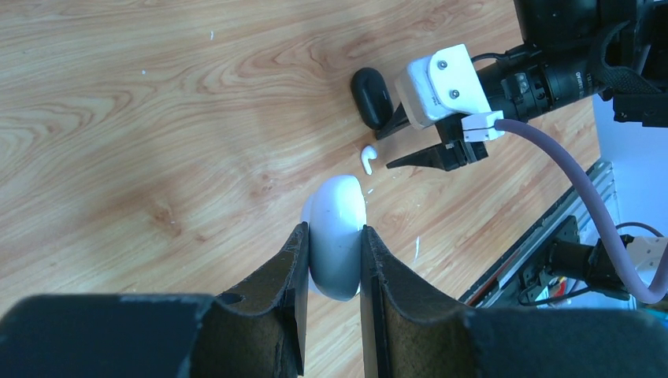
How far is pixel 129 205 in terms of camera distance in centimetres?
26.2

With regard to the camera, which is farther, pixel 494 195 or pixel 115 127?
pixel 494 195

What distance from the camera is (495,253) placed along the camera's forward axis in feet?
1.74

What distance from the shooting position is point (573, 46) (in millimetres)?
239

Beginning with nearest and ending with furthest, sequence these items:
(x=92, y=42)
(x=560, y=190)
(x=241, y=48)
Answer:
(x=92, y=42) < (x=241, y=48) < (x=560, y=190)

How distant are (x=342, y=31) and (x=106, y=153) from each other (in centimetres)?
24.9

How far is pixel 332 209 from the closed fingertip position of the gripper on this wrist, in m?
0.02

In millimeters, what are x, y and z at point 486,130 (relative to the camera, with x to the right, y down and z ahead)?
(84, -36, 195)

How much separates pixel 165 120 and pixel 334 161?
163mm

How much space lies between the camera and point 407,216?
1.384ft

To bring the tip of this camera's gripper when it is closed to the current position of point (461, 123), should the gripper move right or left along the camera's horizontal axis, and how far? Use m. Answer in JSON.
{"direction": "right", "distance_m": 0.079}

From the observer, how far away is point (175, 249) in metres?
0.28

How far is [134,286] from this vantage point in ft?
0.87

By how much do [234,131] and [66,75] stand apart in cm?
12.2

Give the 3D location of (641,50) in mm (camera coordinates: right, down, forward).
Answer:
(201, -95, 225)

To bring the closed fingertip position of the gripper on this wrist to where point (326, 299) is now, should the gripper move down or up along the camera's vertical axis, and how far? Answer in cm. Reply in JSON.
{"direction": "down", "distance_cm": 9.7}

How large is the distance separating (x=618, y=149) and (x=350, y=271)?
0.85 metres

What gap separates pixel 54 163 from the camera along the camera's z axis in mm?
236

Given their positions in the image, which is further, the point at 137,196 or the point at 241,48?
the point at 241,48

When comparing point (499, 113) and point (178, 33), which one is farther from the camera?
point (178, 33)

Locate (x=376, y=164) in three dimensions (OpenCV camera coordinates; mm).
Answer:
(42, -32, 391)

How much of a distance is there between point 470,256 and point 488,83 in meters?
0.29

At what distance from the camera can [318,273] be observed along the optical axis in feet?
0.44

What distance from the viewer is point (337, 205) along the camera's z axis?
135mm

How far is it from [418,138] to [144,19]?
1.003 feet

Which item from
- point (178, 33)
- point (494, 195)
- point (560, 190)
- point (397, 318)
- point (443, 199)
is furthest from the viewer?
point (560, 190)

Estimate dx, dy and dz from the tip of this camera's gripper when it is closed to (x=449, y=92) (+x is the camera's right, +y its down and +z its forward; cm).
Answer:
(7.0, -8.0, 6.4)
